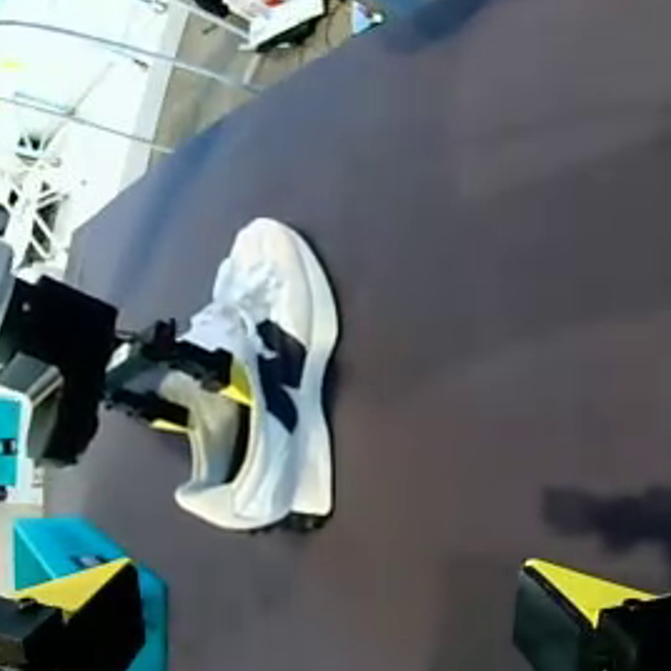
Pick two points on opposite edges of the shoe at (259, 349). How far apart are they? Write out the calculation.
Real span ≈ 27.0 cm
Edges: (254, 530), (263, 222)
Span in the image = √((263 − 254)² + (530 − 222)²) = 308 px
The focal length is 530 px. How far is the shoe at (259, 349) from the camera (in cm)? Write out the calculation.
Depth = focal length × real span / span in the image = 530 × 27.0 / 308 = 46.5 cm
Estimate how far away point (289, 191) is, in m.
0.548
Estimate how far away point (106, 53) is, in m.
3.147
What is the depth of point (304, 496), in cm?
44.4
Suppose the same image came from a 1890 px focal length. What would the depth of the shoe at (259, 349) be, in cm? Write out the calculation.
Depth = focal length × real span / span in the image = 1890 × 27.0 / 308 = 165.7 cm
